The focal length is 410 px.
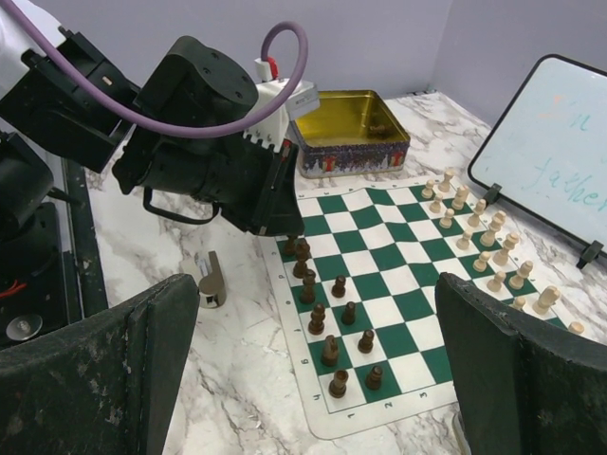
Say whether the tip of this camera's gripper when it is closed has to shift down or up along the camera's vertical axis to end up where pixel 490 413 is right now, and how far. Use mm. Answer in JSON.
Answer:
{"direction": "down", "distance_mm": 25}

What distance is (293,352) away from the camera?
0.413m

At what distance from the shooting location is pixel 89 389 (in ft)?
0.282

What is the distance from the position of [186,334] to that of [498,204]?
0.580m

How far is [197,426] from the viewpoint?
361 mm

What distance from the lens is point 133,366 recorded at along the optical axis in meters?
0.103

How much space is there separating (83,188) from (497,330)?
0.597 meters

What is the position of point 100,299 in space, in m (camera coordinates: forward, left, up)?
(0.453, 0.217, -0.077)

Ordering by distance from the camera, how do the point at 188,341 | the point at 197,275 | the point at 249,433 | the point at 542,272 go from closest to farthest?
the point at 188,341 → the point at 249,433 → the point at 197,275 → the point at 542,272

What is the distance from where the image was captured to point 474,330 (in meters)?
0.106

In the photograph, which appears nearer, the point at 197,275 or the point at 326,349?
the point at 326,349

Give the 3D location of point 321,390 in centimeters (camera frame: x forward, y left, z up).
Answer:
(38.7, -1.8, -15.4)

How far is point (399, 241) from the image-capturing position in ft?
1.756

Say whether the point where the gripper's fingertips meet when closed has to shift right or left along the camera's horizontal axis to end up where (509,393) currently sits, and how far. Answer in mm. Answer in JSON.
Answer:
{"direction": "right", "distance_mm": 40}

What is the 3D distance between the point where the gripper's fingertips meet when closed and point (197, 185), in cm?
23.9

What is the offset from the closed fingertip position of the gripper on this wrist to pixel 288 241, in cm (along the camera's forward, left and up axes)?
(35.4, 2.1, 0.3)

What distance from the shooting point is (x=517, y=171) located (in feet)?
1.890

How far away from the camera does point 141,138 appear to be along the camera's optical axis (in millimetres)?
327

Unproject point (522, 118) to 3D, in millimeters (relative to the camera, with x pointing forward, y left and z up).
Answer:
(577, -318, 159)

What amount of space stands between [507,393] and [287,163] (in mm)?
336

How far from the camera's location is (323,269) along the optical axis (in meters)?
0.494

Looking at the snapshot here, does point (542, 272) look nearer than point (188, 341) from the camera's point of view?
No

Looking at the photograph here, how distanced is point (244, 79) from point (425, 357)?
0.317 m

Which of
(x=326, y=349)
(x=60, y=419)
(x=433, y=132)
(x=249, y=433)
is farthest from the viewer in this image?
(x=433, y=132)

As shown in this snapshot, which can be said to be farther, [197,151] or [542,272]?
[542,272]

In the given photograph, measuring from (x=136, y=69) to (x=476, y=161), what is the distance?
1.790 feet

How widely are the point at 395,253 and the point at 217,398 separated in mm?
270
